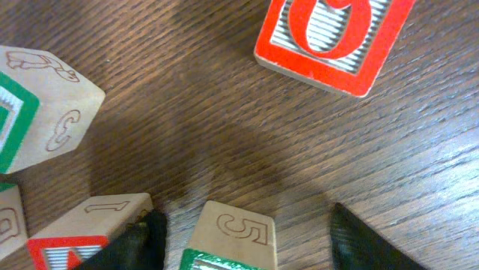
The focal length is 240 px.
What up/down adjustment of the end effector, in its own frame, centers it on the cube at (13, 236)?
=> down by 2.1 cm
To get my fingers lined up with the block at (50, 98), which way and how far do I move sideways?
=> left by 5.9 cm
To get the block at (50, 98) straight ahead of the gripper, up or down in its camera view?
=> up
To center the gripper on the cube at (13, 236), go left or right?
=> left
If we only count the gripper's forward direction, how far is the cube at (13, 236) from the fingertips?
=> 1.0 cm
